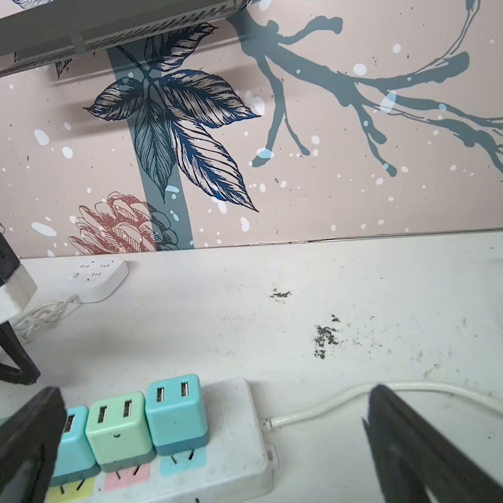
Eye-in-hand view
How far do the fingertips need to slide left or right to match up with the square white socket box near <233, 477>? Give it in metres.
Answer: right: 0.014 meters
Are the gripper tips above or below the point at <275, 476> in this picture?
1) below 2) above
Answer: 2) above
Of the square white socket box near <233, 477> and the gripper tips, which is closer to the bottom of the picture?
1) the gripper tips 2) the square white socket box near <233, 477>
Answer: 2) the square white socket box near <233, 477>
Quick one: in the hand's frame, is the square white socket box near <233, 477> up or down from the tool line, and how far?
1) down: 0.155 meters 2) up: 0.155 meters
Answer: 1) down: 0.155 meters
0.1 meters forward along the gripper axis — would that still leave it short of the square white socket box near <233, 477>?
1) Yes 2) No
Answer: 2) No
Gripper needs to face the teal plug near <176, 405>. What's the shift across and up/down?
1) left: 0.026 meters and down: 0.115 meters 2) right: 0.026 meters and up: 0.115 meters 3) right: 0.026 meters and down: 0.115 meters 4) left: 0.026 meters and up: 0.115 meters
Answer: 1) left: 0.026 meters and down: 0.115 meters
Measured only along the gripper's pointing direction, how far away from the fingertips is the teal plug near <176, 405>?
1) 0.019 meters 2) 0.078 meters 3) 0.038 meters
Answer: 2) 0.078 meters
